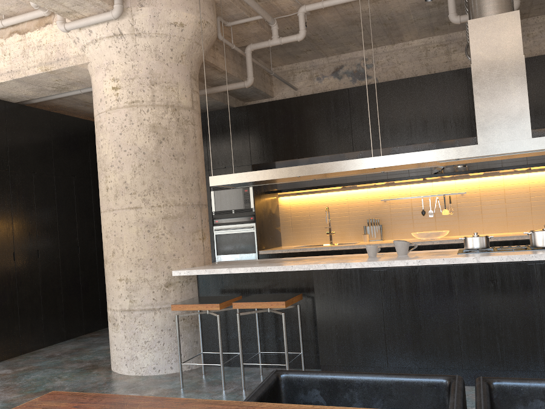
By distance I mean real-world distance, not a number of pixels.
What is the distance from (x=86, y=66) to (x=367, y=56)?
432 centimetres

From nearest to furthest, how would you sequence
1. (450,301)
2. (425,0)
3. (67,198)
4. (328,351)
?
(450,301) < (328,351) < (425,0) < (67,198)

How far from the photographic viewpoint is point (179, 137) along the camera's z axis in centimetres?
513

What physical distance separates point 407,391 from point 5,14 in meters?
5.46

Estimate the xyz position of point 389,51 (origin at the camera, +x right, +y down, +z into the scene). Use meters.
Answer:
(1.71, -2.24, 7.93)

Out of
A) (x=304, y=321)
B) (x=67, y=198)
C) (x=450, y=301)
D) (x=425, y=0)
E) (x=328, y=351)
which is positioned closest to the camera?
(x=450, y=301)

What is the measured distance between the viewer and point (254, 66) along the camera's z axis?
7.84 meters

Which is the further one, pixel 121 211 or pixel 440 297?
pixel 121 211

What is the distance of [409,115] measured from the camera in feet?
22.4

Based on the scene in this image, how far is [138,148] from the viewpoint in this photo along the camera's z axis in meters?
4.98

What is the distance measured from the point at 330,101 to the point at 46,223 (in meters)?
4.01

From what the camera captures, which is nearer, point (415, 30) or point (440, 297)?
point (440, 297)

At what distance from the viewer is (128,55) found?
4992mm

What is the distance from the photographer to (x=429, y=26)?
728 centimetres

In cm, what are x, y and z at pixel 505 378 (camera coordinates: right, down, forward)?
(76, 57, 176)

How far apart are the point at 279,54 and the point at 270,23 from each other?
186 centimetres

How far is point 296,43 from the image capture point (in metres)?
7.50

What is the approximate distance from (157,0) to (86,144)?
11.0ft

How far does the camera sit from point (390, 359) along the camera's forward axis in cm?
416

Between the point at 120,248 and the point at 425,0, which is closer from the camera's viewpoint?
the point at 120,248

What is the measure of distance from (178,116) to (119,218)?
1.12 metres

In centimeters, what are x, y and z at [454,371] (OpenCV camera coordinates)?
(136, 125, 401)

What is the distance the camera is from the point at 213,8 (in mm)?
5447
